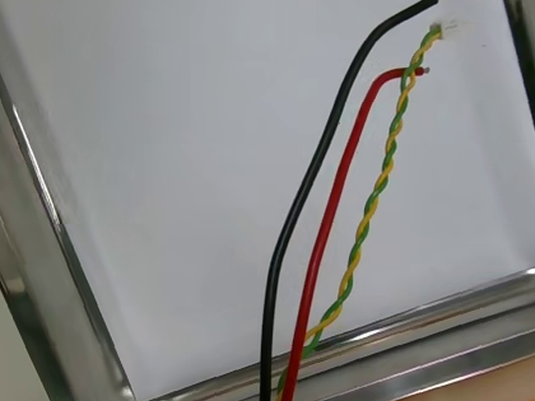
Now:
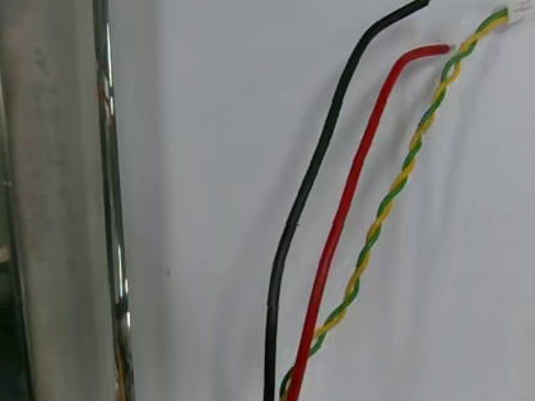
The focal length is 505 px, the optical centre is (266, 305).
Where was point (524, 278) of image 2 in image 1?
[236, 81]
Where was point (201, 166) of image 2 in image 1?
[49, 86]
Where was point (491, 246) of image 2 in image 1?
[210, 71]
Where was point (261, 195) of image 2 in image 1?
[84, 89]
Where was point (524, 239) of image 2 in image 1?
[226, 61]
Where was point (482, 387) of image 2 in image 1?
[246, 152]
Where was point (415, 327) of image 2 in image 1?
[193, 130]
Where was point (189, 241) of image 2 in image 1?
[58, 127]
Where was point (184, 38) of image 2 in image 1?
[17, 27]
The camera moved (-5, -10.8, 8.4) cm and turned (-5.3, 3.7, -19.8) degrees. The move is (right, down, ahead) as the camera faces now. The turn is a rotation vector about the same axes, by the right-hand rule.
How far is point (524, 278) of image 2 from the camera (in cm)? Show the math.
Match in image 1: (236, 81)
Lens distortion: small
Without the rotation = (236, 81) rotated by (5.3, -3.7, 19.8) degrees = (291, 21)
Disparity in y = 21 - 278 = -257 px
Pixels from centre = 21 - 305 = -284 px
Depth = (focal length * move down - pixels from centre * move ahead) / disparity = (505 * (-10.8) - (-284) * 8.4) / (-257) = (-5454 - (-2385.6)) / (-257) = -3068.4 / (-257) = 11.9 cm
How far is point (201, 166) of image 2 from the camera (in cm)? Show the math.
Match in image 1: (49, 86)
Lens distortion: small
Without the rotation = (49, 86) rotated by (5.3, -3.7, 19.8) degrees = (101, -51)
Disparity in y = -51 - 166 = -217 px
Pixels from centre = -51 - 305 = -356 px
Depth = (focal length * move down - pixels from centre * move ahead) / disparity = (505 * (-10.8) - (-356) * 8.4) / (-217) = (-5454 - (-2990.4)) / (-217) = -2463.6 / (-217) = 11.4 cm
